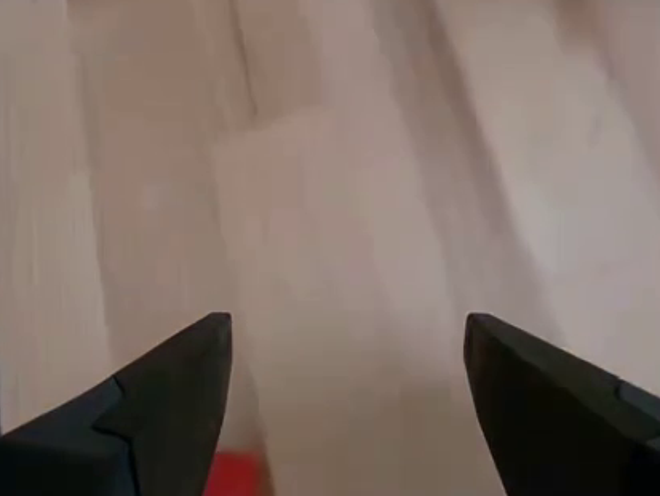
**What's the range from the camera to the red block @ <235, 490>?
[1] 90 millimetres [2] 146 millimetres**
2

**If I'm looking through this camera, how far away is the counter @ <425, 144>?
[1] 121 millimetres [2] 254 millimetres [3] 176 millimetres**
3

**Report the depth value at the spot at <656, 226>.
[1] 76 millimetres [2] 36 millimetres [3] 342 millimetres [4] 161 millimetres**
4

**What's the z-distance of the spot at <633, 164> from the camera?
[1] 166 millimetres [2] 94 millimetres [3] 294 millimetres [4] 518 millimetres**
1

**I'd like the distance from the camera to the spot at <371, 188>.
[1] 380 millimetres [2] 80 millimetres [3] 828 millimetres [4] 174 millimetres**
4

